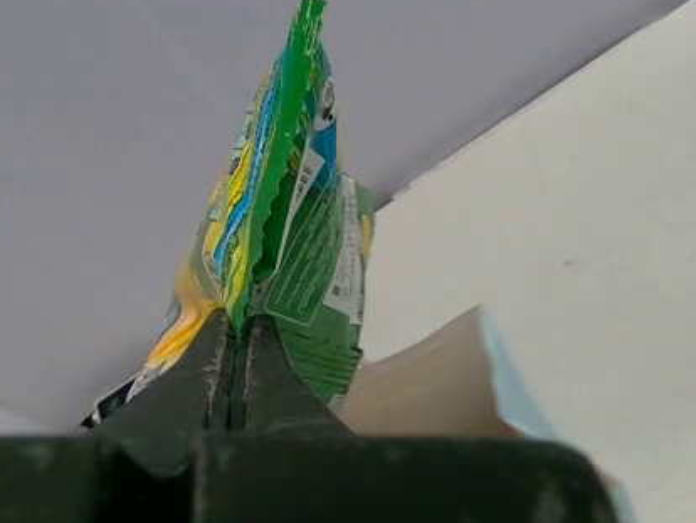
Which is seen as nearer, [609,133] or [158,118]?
[158,118]

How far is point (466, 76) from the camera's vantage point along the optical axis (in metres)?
0.651

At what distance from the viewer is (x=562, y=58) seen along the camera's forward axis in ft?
2.266

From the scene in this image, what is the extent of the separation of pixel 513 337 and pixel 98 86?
405 millimetres

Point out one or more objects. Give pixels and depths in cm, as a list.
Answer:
- green bag (283,224): 13.2 cm

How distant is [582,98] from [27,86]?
521 mm

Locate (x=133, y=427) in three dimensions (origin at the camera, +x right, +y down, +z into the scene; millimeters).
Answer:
(-27, 21, 81)

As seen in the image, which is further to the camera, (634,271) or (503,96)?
(503,96)

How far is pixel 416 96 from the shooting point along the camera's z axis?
642 mm

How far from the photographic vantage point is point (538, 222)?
2.104 ft

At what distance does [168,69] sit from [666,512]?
19.37 inches

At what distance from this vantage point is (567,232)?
62.5 cm

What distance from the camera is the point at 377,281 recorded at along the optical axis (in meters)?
0.678

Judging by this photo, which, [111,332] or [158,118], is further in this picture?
[111,332]

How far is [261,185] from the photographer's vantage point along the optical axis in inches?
5.08

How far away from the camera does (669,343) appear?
1.802 feet

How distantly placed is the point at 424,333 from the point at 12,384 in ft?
1.407

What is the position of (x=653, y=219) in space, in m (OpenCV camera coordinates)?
(0.262, -0.037, 0.601)
